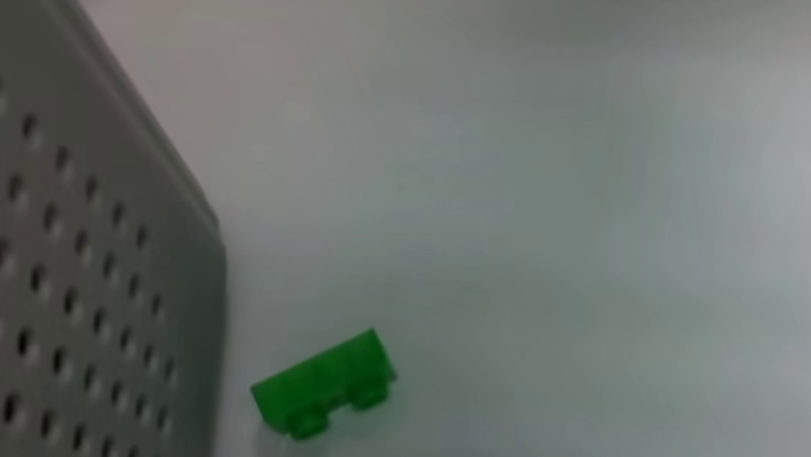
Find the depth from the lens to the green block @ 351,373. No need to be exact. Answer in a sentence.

Measured from the camera, the green block @ 351,373 is 8 in away.

